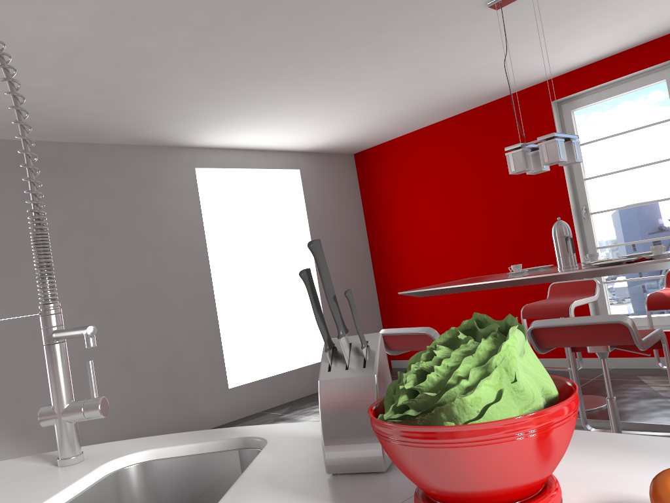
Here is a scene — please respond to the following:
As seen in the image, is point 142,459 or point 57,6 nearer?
point 142,459

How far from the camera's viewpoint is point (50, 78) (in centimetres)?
347

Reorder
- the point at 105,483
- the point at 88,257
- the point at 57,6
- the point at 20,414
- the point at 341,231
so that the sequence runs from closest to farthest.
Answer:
the point at 105,483 → the point at 57,6 → the point at 20,414 → the point at 88,257 → the point at 341,231

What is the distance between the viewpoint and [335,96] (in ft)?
15.4

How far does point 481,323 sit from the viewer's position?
0.71 m

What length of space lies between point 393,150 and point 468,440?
6203mm

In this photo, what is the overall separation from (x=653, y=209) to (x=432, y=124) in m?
2.33

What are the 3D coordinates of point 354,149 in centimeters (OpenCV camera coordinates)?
(23, -119, 675)

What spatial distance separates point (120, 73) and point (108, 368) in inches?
94.2

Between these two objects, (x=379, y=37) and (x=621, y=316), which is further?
(x=379, y=37)

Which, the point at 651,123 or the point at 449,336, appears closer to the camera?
the point at 449,336

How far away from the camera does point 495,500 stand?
57 cm

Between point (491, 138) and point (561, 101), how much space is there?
717 millimetres

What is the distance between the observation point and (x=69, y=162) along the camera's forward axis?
4.72 meters

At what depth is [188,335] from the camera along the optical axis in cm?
521

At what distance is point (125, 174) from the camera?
16.5 feet

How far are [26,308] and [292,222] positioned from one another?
2975mm

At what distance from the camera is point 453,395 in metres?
0.57

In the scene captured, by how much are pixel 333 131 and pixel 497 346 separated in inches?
211

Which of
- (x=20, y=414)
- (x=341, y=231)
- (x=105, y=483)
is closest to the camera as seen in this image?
(x=105, y=483)

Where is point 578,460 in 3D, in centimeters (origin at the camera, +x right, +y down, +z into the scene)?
(30, 26, 72)

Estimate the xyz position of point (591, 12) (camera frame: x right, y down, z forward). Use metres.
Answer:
(1.69, -1.57, 3.82)

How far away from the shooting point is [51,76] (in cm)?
343
